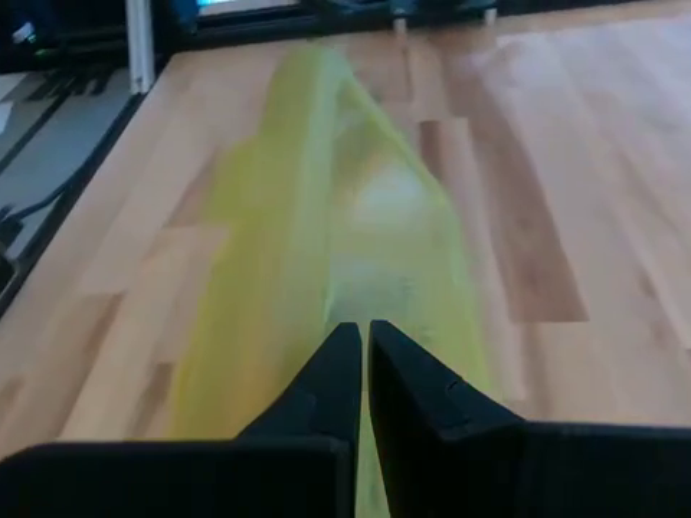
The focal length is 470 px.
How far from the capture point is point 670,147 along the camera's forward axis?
0.381 meters

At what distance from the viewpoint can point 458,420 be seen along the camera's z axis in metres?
0.061

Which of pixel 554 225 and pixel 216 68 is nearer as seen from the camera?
pixel 554 225

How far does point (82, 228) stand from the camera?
0.389 metres

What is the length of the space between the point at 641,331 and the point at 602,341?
0.076ft

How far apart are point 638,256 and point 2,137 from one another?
116.98 inches

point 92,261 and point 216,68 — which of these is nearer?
point 92,261

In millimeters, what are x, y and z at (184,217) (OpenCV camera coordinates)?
(-136, -35, 384)

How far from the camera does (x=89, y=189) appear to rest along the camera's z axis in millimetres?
428

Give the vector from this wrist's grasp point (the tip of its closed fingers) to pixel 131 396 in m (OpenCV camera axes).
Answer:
(-0.135, 0.065, 0.165)

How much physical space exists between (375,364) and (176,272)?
28.7 cm

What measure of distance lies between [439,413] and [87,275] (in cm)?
35.8

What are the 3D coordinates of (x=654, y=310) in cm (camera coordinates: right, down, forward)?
(18.0, 3.0, 28.1)

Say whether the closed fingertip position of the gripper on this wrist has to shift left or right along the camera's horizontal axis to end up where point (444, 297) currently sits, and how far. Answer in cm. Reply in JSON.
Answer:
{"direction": "right", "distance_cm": 4.3}

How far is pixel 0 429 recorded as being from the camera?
10.47 inches

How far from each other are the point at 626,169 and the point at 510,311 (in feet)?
0.563

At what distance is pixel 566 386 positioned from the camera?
10.03 inches

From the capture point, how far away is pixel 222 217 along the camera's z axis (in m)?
0.380

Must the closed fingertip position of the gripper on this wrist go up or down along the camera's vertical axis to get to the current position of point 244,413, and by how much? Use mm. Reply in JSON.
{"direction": "down", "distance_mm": 41}

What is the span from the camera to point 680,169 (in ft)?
1.185

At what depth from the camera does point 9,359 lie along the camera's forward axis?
0.301 meters

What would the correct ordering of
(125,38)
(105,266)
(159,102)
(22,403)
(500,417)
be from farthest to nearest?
(125,38) → (159,102) → (105,266) → (22,403) → (500,417)

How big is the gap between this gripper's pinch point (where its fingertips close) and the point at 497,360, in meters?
0.184

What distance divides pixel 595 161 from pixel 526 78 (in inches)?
5.76

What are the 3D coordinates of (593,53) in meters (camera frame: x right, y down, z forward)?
(0.258, -0.214, 0.497)

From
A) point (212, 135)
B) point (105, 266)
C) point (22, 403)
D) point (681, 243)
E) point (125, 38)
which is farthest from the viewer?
point (125, 38)
